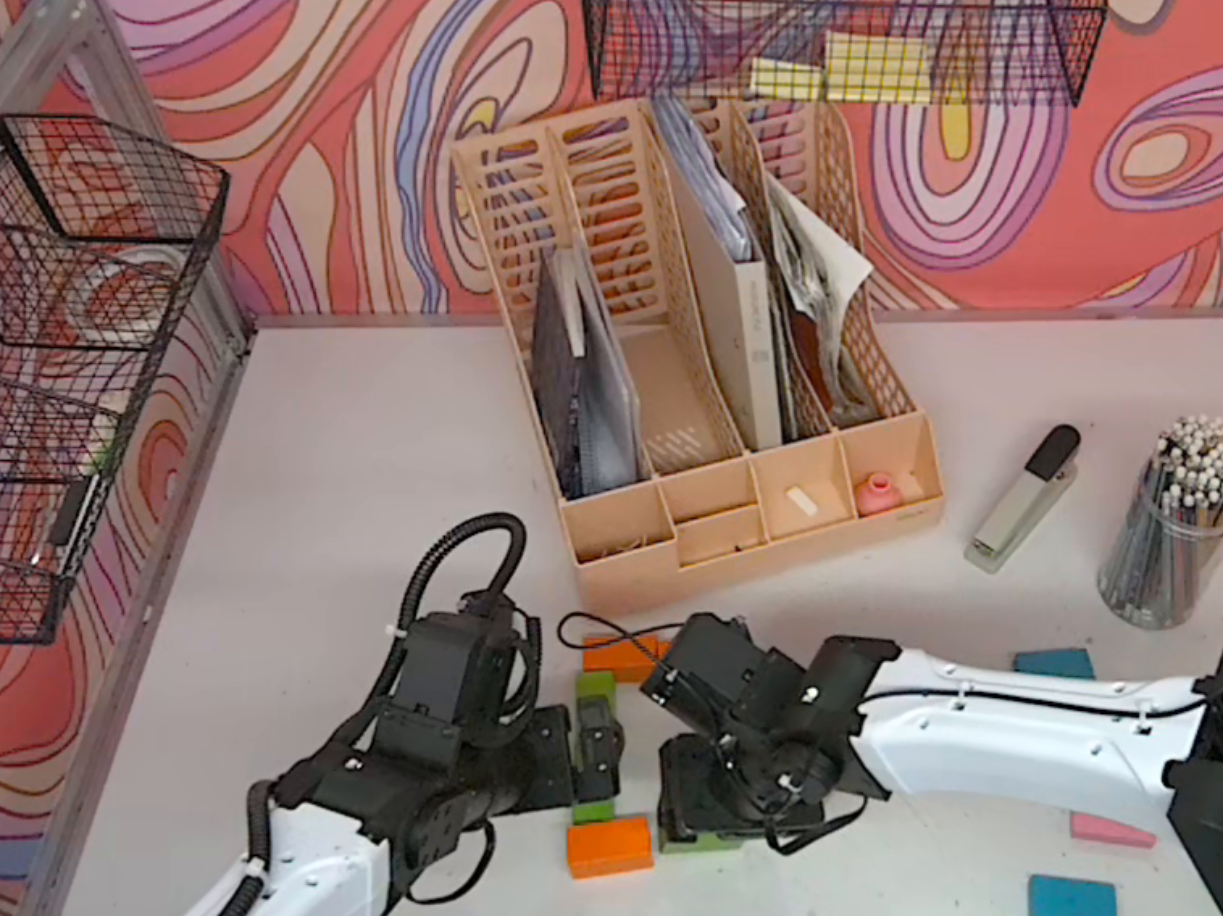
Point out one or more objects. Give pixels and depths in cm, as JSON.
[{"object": "beige plastic file organizer", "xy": [717, 373], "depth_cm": 105.8}, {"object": "yellow sticky notes pad", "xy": [884, 70], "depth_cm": 84.1}, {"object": "teal block", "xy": [1088, 907], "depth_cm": 85.1}]
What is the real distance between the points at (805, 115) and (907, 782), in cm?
66.2
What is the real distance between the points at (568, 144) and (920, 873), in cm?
65.3
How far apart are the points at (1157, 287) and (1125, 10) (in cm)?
32.8
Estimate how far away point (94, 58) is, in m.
0.990
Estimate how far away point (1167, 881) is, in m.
0.872
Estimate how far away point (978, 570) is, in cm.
103.6
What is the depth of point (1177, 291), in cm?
125.6
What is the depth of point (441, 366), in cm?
124.2
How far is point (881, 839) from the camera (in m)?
0.892
